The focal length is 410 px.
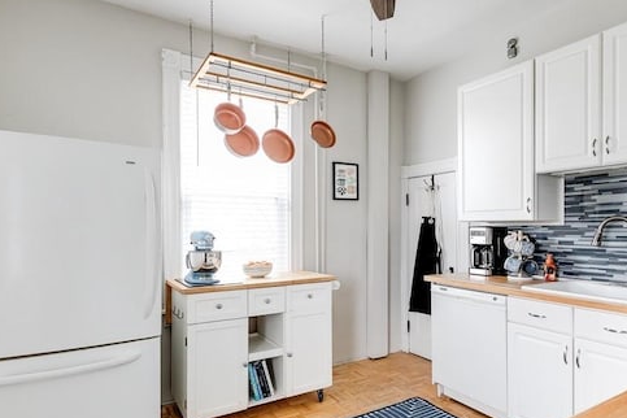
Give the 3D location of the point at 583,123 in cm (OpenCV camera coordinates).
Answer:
(159, -50, 229)

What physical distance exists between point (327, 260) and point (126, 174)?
200 centimetres

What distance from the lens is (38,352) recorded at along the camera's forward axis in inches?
76.8

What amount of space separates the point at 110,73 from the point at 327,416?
9.09ft

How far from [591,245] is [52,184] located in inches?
124

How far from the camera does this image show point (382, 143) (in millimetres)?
3935

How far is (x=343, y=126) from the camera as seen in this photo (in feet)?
12.5

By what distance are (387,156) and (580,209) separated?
1.81m

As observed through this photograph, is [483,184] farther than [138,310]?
Yes

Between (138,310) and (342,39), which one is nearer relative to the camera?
(138,310)

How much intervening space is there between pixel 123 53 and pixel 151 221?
4.56 ft

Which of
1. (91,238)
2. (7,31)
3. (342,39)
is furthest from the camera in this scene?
(342,39)

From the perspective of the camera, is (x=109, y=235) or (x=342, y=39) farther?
(x=342, y=39)

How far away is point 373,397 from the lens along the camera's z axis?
9.97ft

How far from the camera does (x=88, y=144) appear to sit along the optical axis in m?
2.08

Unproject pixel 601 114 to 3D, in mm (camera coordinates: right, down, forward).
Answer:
(1642, -536, 2203)

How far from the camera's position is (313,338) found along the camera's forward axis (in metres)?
3.00

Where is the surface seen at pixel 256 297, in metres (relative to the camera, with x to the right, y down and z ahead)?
(-0.38, 0.60, 2.77)

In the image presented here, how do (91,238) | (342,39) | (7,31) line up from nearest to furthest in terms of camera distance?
(91,238), (7,31), (342,39)

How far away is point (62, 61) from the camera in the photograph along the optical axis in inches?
107

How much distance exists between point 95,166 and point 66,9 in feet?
4.42

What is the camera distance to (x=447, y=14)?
286 cm

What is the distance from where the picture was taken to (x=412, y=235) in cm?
403
